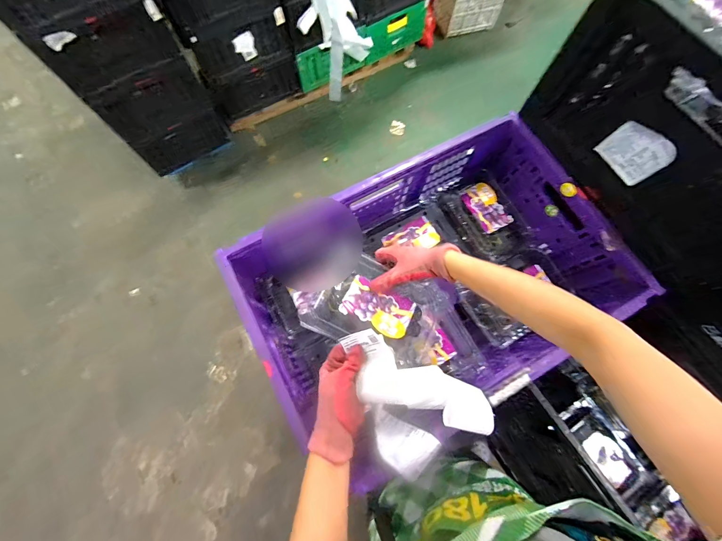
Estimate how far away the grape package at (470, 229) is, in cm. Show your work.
Endpoints: (462, 185), (517, 269)
Real span ≈ 22.0 cm
Span in the image = √((517 - 462)² + (269 - 185)²) = 100 px
Focal length ≈ 300 px
Depth = focal length × real span / span in the image = 300 × 22.0 / 100 = 66.0 cm
